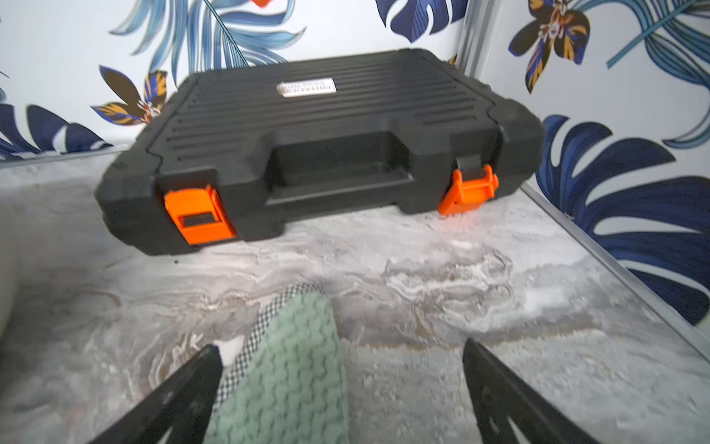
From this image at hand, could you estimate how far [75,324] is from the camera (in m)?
0.18

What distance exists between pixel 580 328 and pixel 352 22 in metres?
0.45

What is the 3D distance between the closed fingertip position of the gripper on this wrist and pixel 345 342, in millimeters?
74

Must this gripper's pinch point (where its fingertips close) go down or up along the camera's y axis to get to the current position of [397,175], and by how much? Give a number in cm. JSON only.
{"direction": "up", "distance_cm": 8.3}

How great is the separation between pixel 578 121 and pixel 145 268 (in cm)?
45.6

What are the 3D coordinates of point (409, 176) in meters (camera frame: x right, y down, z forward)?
(0.055, -0.032, 0.210)

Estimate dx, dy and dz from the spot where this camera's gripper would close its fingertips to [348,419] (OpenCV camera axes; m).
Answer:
(0.002, 0.052, 0.041)

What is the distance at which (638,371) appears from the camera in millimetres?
147

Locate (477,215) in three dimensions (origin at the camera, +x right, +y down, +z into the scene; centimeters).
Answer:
(12.9, -0.2, 24.0)

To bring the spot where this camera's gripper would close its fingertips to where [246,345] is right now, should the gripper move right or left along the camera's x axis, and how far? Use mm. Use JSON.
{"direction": "left", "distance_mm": 62}

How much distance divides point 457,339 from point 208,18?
19.17 inches

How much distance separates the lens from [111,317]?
0.18 meters

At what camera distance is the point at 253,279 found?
0.20m

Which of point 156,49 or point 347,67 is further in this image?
point 156,49

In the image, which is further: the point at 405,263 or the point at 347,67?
the point at 347,67

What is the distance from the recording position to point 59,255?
226 millimetres

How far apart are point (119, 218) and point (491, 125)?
0.963ft

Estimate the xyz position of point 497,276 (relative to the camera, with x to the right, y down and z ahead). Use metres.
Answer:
(0.119, 0.043, 0.193)

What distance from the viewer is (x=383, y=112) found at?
233 millimetres

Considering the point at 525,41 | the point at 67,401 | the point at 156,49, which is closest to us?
the point at 67,401

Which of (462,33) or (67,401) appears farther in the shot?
(462,33)

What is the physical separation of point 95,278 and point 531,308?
1.123ft

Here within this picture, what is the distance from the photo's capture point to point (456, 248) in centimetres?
21.3

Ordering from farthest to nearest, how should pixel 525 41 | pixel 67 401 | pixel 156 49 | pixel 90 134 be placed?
pixel 90 134 → pixel 156 49 → pixel 525 41 → pixel 67 401

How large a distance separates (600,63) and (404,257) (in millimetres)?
270

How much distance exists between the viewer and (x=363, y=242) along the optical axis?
0.728 ft

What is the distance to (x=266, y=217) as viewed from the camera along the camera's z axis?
206 millimetres
